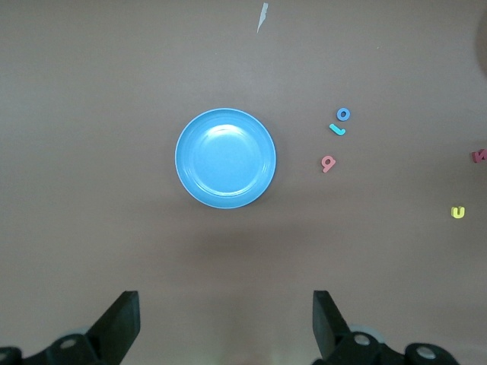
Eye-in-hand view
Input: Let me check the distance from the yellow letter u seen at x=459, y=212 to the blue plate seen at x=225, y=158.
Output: 50.6 cm
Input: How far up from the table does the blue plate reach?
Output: 1.9 cm
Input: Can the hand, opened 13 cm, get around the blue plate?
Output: no
